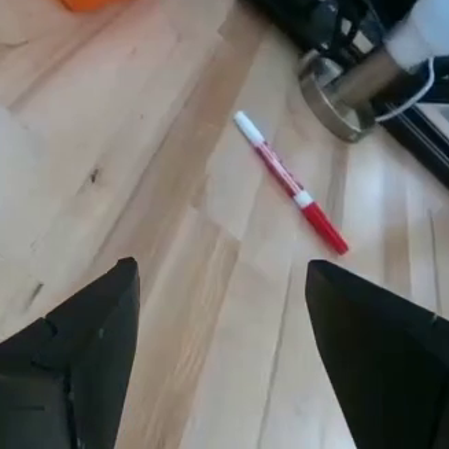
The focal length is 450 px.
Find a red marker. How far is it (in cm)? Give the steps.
Position in the image: (311, 209)
Endpoints: (235, 115), (344, 252)
Apparent span = √((344 - 235)² + (252 - 115)²) = 175 px
Actual span ≈ 13.5 cm
Depth = focal length × actual span / apparent span = 450 × 13.5 / 175 = 34.7 cm
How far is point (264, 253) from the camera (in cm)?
29.9
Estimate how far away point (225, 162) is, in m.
0.320
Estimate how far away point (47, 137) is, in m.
0.241
